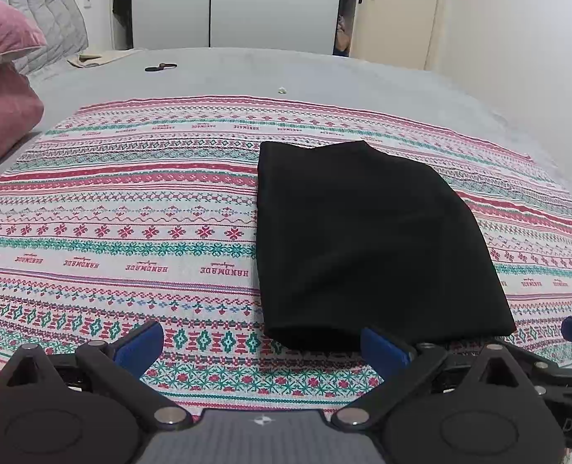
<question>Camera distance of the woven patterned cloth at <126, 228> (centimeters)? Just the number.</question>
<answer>27.7</answer>
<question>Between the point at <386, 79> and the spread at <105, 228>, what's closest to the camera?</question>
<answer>spread at <105, 228></answer>
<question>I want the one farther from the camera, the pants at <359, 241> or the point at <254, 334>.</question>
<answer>pants at <359, 241></answer>
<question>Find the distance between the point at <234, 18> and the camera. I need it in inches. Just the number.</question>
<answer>68.0</answer>
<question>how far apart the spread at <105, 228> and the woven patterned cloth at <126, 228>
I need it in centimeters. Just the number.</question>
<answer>2.5</answer>
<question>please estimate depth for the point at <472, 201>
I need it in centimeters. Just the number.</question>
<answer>40.0</answer>
